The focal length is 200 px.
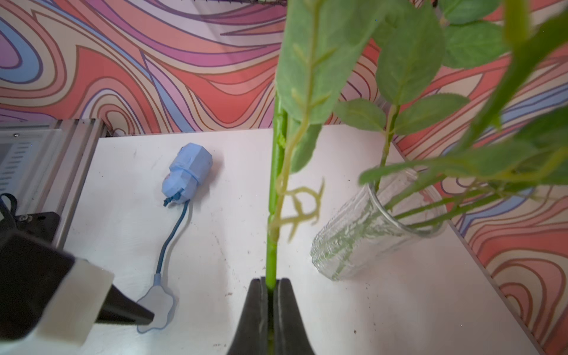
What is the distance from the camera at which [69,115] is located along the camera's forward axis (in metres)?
0.420

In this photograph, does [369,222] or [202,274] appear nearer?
[369,222]

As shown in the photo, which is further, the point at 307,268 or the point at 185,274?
the point at 307,268

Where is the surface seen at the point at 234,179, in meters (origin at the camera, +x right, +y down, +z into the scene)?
(-0.082, 0.004, 0.409)

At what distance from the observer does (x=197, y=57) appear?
39.8 cm

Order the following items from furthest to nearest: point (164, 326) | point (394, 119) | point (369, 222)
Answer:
point (164, 326) > point (369, 222) > point (394, 119)

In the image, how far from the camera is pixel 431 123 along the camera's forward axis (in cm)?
16.9

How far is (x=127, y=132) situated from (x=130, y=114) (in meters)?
0.055

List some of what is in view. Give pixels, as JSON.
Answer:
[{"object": "clear vase", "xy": [368, 243]}]

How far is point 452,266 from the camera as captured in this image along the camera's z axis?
14.88 inches

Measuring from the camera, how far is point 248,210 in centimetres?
37.5

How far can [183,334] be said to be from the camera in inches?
10.38

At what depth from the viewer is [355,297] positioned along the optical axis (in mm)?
320

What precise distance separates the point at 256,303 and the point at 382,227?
16.1cm

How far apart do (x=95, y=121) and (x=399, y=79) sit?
571 mm

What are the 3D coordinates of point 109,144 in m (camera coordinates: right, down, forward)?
(-0.339, -0.062, 0.409)

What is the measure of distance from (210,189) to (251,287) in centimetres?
32.4

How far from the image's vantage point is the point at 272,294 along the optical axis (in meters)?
0.083
